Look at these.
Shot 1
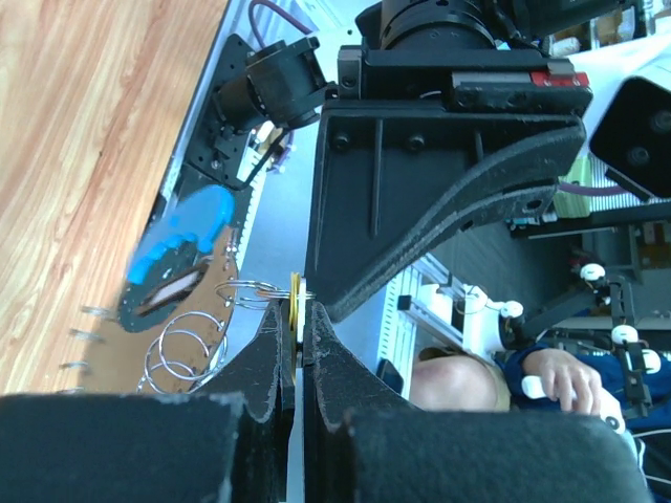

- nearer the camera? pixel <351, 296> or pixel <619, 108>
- Pixel <351, 296>
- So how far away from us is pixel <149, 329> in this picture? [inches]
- 17.6 inches
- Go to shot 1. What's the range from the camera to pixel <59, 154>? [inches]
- 15.5 inches
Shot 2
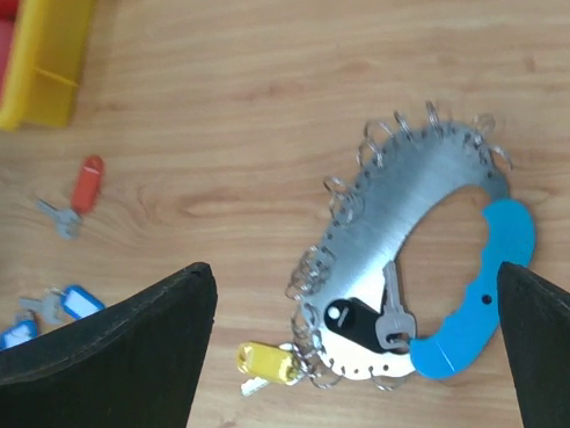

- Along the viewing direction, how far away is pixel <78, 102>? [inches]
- 17.5 inches
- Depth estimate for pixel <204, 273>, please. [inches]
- 5.6 inches
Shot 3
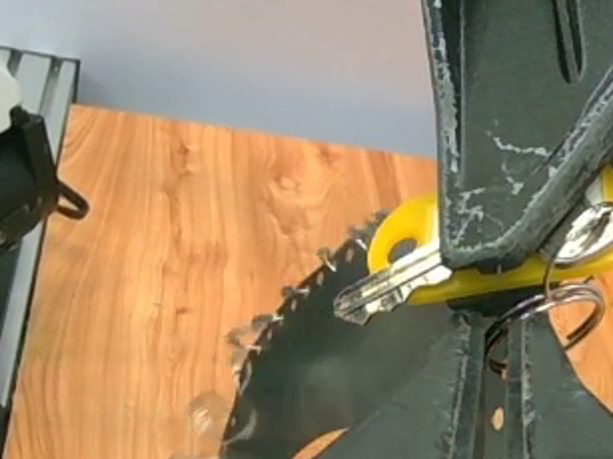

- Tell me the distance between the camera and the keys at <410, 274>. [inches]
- 5.4 inches
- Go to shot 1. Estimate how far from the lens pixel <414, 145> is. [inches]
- 7.3 inches
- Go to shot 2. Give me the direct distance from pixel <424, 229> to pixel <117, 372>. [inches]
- 9.5 inches
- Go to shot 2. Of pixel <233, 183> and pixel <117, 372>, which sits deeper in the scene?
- Pixel <233, 183>
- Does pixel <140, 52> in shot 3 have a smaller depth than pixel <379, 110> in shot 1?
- No
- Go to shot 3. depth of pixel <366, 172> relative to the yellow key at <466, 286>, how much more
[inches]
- 24.6 inches
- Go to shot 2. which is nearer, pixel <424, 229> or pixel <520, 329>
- Pixel <520, 329>
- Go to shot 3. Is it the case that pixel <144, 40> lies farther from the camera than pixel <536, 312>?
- Yes
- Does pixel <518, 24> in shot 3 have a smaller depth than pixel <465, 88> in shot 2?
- Yes
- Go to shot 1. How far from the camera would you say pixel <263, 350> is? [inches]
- 3.8 inches
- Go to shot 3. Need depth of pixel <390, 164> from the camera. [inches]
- 30.4 inches
